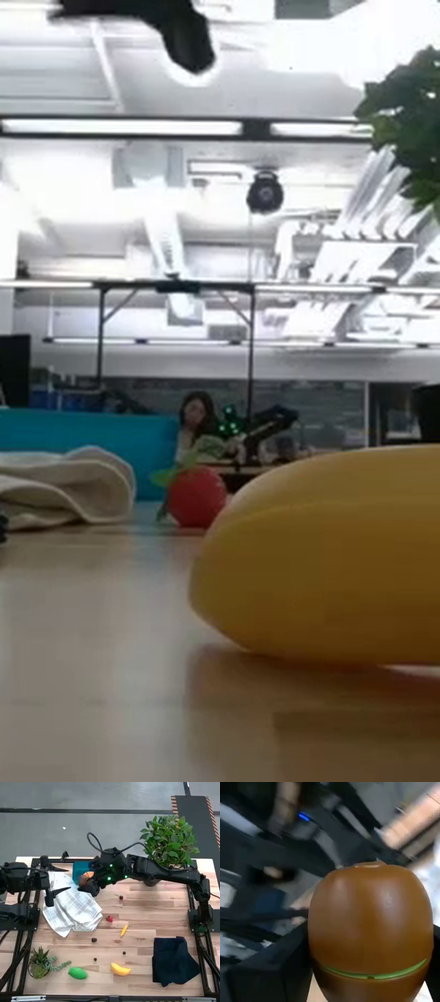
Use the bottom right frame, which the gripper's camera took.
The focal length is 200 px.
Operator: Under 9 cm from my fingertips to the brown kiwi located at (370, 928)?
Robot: yes
